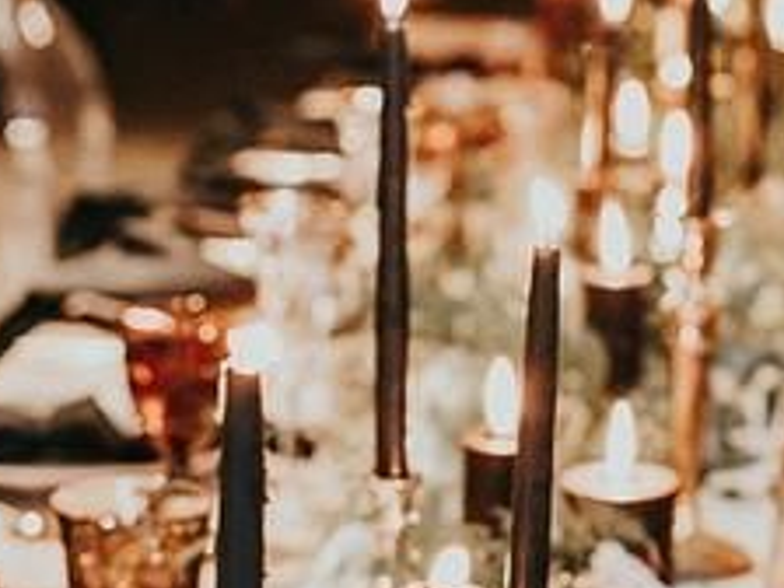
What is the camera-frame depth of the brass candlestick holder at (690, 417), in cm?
258.2
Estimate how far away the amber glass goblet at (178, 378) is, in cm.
228.7
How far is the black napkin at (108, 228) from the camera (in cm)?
390.4
